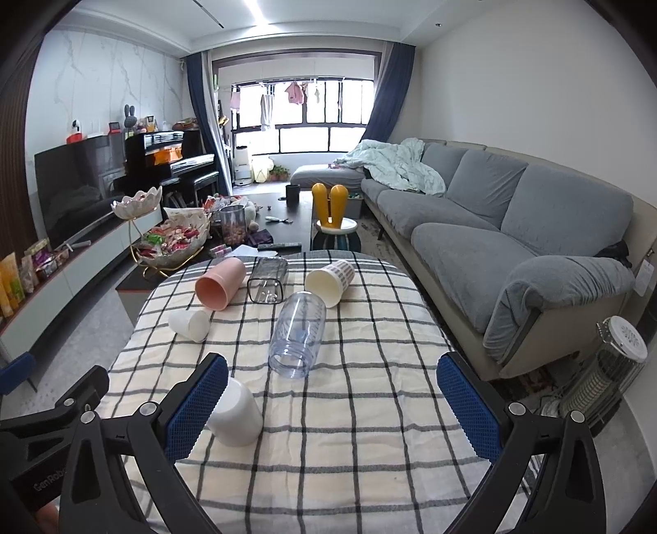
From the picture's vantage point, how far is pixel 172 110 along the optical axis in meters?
2.25

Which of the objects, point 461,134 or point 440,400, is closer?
point 440,400

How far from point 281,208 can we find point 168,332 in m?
1.08

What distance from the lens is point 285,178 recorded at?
439.0cm

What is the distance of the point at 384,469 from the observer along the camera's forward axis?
0.712 ft

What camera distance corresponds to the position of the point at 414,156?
2.28 metres

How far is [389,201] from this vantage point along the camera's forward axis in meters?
1.55

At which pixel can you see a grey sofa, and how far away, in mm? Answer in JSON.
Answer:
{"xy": [513, 247], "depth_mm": 973}

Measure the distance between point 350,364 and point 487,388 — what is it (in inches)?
11.48

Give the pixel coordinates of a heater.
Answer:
(612, 370)

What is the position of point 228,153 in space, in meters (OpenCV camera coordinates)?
(-1.805, -2.260, 3.735)

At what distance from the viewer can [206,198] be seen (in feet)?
8.86

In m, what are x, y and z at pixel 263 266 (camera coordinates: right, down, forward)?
(-0.134, -0.032, 0.481)

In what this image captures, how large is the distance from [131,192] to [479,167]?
305.2cm

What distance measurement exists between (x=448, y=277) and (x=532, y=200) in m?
0.76

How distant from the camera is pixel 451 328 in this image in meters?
0.89

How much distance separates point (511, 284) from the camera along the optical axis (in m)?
0.49

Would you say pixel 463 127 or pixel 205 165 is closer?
pixel 463 127
